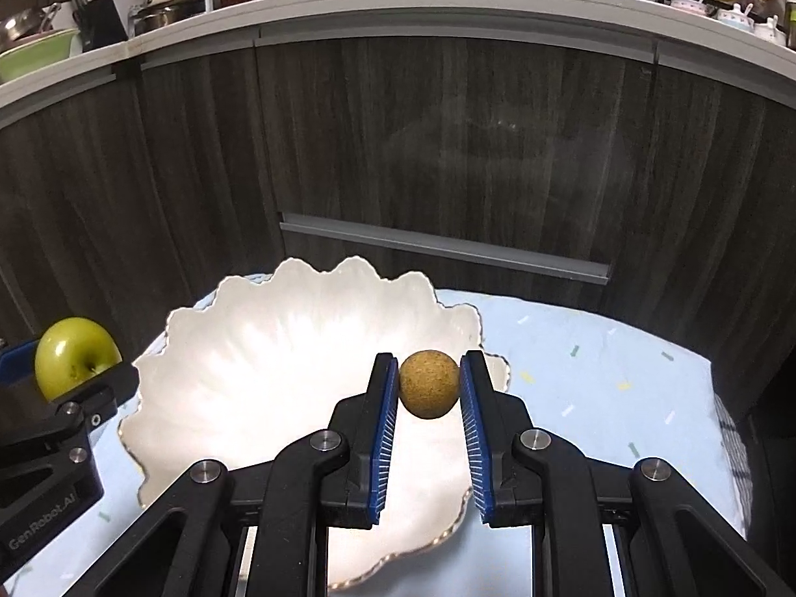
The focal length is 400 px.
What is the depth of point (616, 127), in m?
0.461
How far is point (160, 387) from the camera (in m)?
0.256
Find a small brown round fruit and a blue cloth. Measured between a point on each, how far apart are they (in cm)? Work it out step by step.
Small brown round fruit: pixel (429, 384), depth ≈ 11.8 cm
Blue cloth: pixel (604, 396), depth ≈ 31.5 cm
Offset in the image plane ≈ 17.6 cm
Depth offset = 31.5 − 11.8 = 19.7 cm
Total distance = √(offset in the image plane² + depth offset²) = √(17.6² + 19.7²) = 26.4 cm
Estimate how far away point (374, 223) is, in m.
0.662
